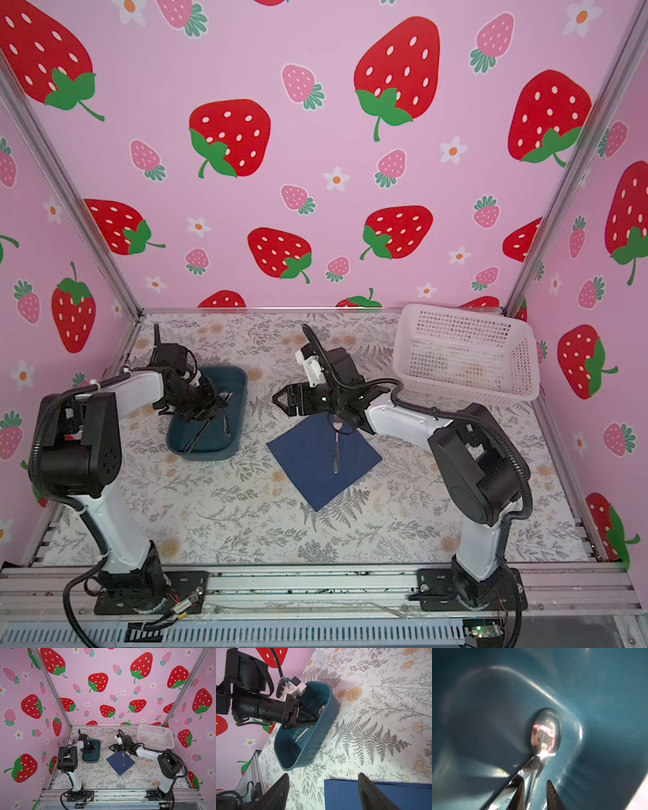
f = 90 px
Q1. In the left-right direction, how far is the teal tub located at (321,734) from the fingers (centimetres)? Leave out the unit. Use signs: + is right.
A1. -0.2

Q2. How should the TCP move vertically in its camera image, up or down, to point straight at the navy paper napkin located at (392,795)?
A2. down

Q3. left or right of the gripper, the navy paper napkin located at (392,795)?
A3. right

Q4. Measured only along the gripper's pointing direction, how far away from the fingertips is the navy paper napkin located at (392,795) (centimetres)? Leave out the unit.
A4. 2.1

